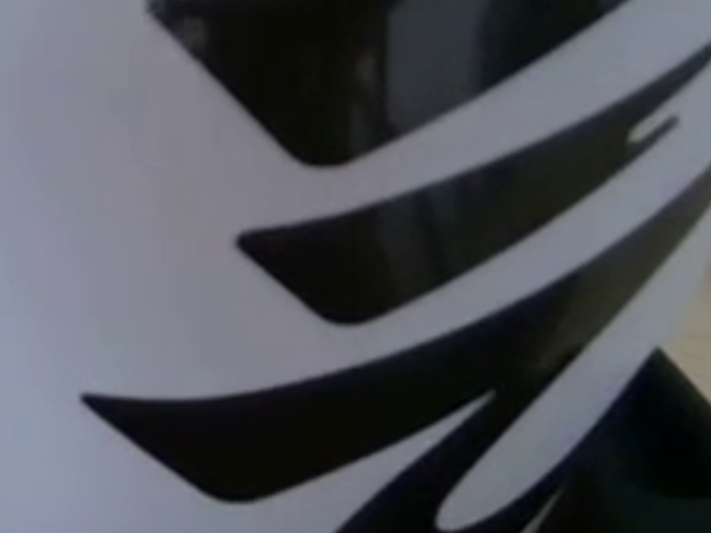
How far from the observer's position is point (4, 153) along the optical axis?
0.053m

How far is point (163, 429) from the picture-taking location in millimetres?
63

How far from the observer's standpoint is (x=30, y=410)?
62 mm

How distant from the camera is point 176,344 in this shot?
2.35 inches

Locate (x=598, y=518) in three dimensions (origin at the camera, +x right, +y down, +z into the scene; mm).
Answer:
(18, 19, 88)

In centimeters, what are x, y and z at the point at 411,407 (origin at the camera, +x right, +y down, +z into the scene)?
(0.3, 0.9, 6.7)

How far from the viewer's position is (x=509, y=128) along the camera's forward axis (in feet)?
0.193

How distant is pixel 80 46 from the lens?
1.96 inches

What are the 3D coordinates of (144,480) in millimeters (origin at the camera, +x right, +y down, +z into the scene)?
(-13, 14, 65)

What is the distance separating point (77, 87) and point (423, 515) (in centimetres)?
3.9

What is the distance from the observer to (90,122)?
52 mm

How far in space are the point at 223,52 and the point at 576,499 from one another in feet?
0.183

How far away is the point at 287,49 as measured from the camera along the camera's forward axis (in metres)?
0.052

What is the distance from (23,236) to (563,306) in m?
0.033

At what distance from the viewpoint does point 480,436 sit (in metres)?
0.072
